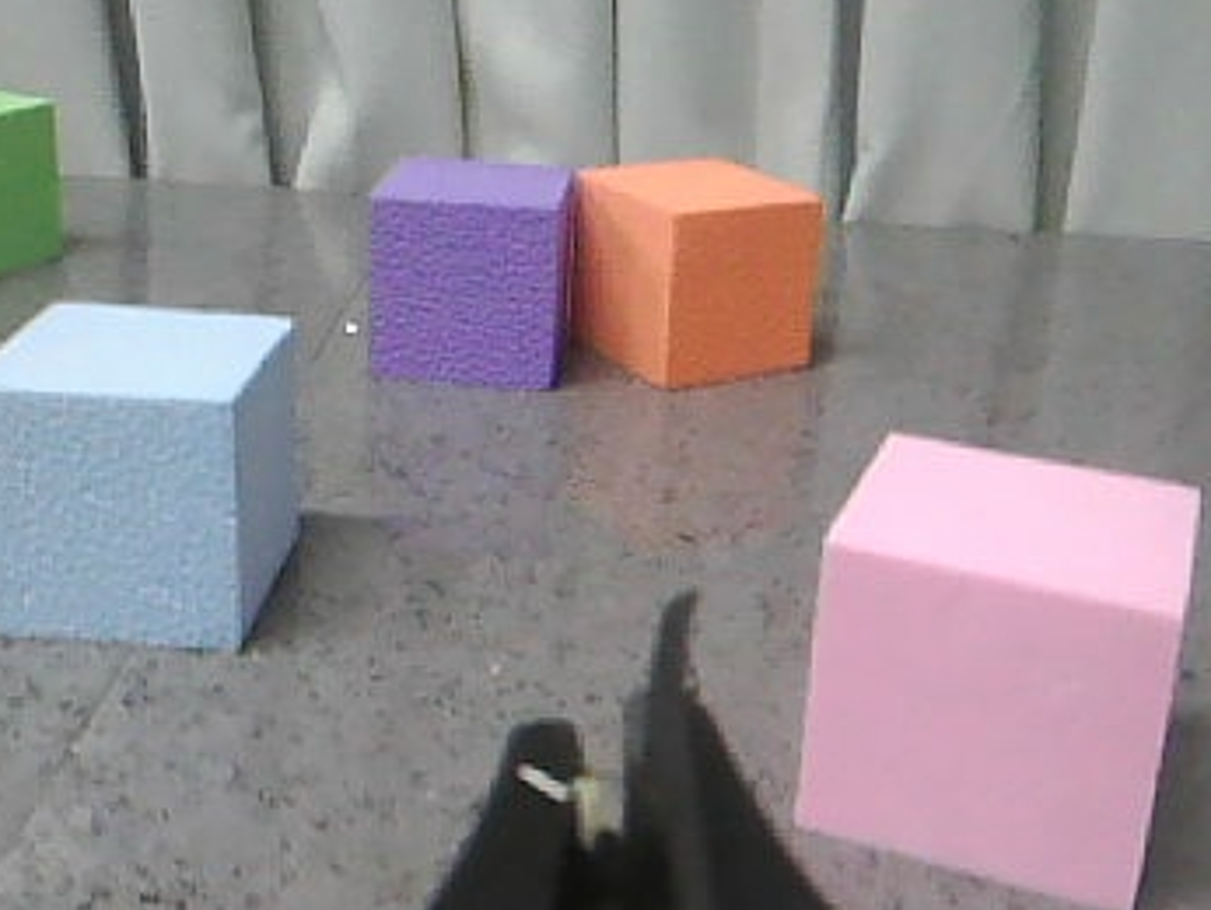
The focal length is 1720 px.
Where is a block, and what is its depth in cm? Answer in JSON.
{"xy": [1002, 593], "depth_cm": 29.9}
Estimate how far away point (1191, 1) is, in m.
0.739
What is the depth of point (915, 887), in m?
0.313
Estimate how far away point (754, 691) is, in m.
0.378
